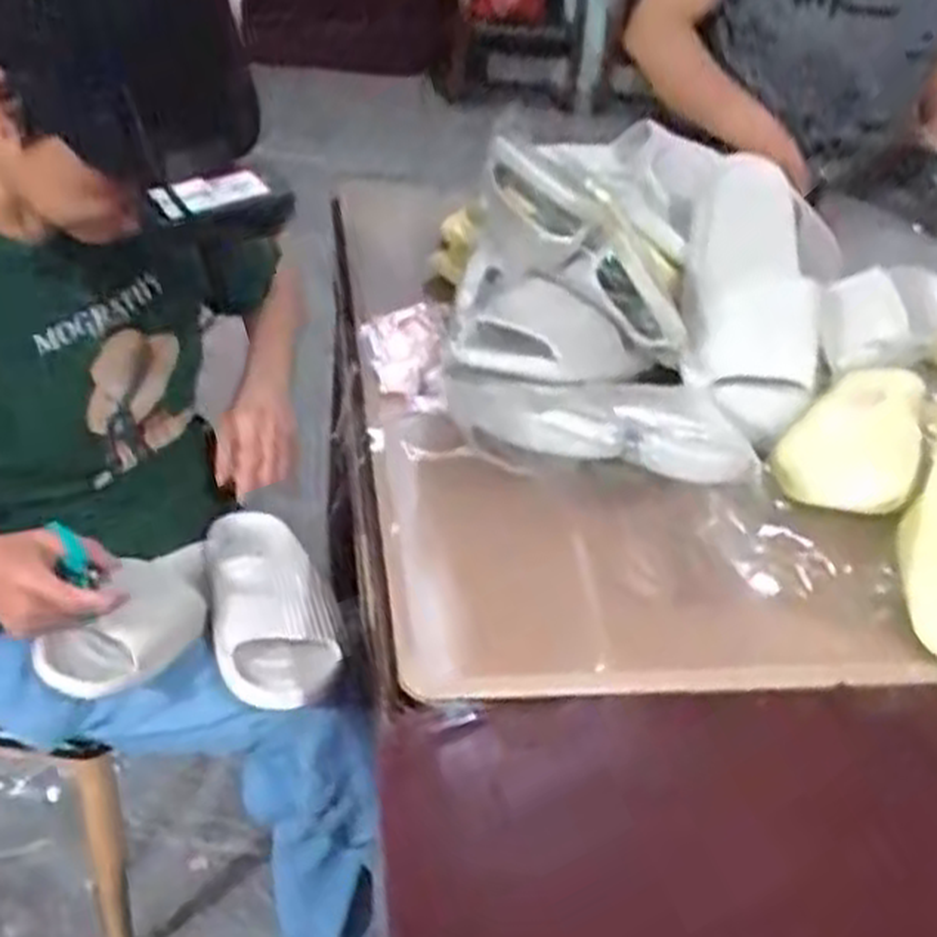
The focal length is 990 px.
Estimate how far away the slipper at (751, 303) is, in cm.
92.0
